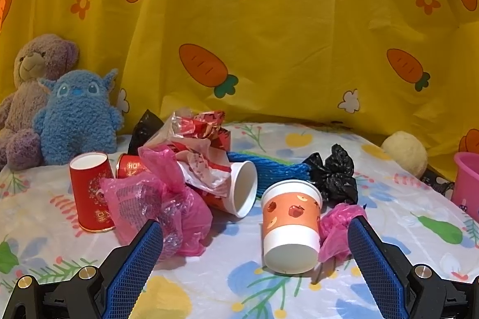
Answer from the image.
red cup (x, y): (91, 192)
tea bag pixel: No tea bag visible
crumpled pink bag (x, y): (337, 230)
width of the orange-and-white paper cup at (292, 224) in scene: 6 centimeters
